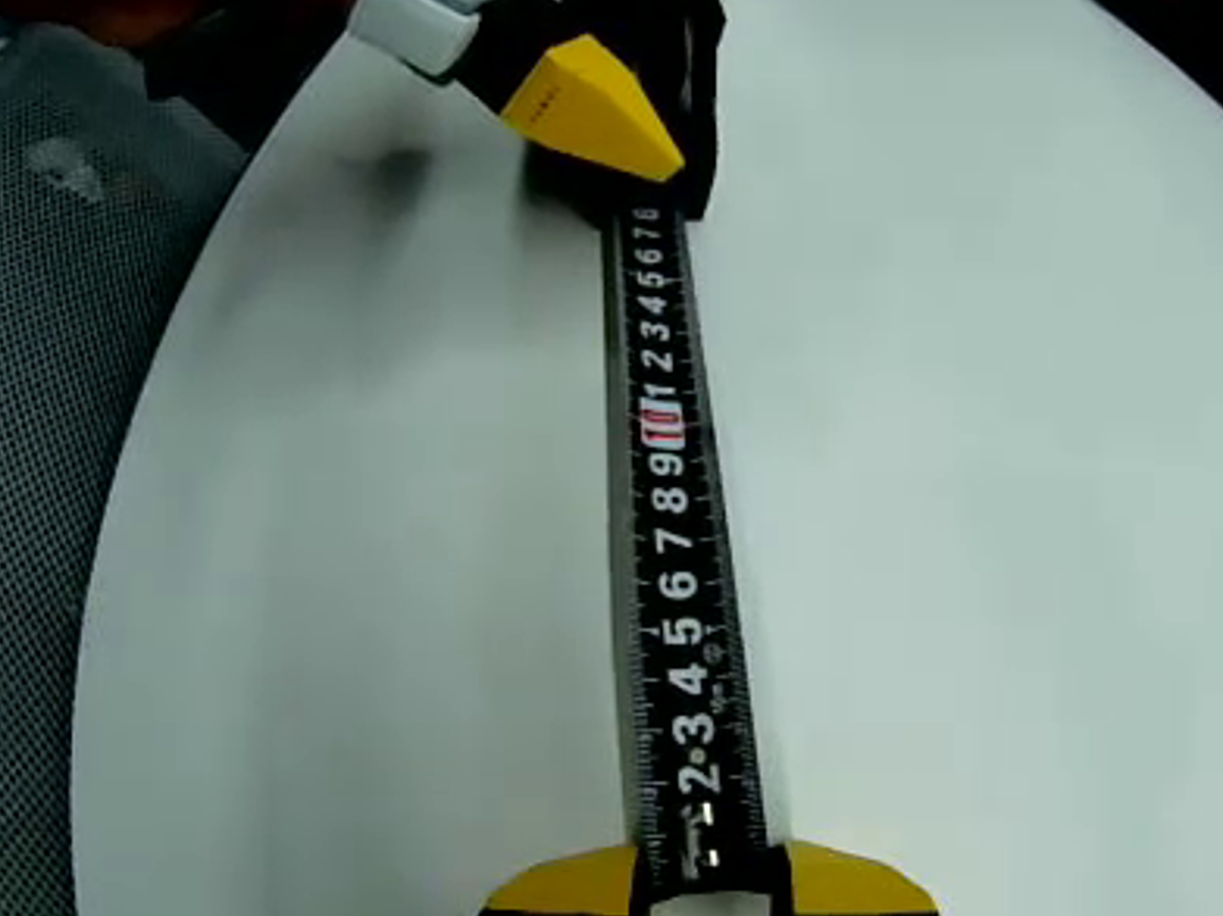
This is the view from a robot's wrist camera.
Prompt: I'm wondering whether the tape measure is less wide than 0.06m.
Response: yes

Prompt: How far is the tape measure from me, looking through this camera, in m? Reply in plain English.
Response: 0.121m or so.

